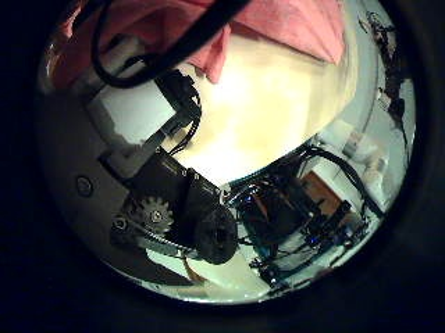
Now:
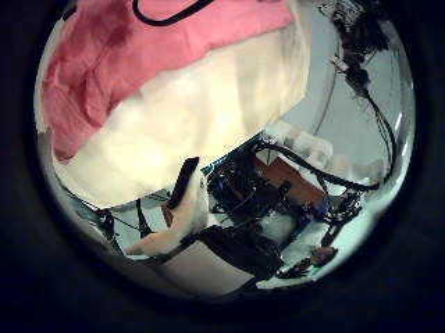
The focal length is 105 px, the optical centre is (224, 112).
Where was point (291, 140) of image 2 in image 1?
[353, 145]
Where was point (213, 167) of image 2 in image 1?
[247, 176]
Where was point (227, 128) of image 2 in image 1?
[289, 111]
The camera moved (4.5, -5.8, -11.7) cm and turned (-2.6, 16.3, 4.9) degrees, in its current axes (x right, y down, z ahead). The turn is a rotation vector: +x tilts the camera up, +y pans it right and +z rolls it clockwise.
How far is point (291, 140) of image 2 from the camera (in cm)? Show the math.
Match in image 1: (353, 145)
Lens distortion: too large to triangulate
Estimated depth ≈ 37.1 cm
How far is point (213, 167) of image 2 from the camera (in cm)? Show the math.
Match in image 1: (247, 176)
Lens distortion: too large to triangulate
Estimated depth ≈ 39.4 cm
